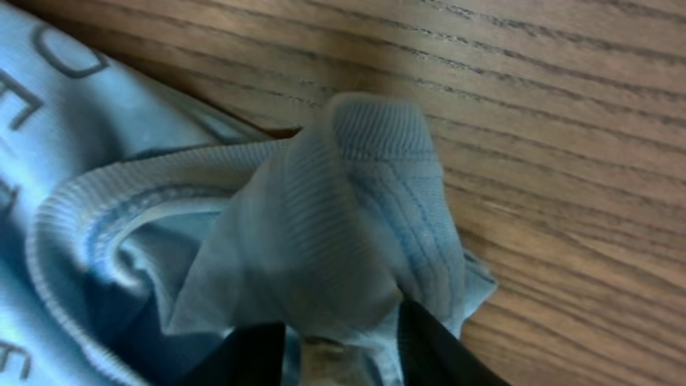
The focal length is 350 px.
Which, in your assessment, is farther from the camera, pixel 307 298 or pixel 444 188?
pixel 444 188

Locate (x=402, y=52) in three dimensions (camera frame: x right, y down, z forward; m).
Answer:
(0.019, -0.042, 0.105)

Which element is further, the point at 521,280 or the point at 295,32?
the point at 521,280

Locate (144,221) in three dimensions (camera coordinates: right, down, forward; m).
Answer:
(-0.062, 0.009, 0.109)

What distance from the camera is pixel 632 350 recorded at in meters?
0.132

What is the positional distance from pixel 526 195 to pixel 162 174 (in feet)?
0.392

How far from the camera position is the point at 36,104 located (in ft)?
0.349

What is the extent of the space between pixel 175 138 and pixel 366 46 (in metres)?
0.067

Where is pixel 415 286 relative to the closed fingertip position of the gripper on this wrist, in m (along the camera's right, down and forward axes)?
(0.023, -0.006, 0.010)

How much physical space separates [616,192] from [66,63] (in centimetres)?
18.1

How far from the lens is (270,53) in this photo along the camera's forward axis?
107mm

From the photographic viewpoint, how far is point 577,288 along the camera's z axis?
0.413ft

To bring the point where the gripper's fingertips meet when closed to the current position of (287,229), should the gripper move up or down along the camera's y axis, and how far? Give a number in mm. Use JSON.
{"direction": "up", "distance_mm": 25}

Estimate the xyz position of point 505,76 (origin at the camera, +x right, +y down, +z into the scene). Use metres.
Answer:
(0.050, -0.035, 0.105)

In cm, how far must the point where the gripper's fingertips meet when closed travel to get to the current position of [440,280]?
3.4

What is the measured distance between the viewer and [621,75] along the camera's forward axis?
0.103 metres

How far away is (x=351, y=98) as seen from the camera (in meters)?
0.106

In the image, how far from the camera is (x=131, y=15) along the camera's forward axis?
4.20 inches

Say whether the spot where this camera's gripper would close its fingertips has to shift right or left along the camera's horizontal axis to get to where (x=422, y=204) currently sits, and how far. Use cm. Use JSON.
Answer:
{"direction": "right", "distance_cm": 2.6}

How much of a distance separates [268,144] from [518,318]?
113 millimetres

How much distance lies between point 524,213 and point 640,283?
0.169 feet

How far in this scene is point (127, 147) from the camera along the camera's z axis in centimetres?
11.3

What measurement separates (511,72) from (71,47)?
13.5 centimetres

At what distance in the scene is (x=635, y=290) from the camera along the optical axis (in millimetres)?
124
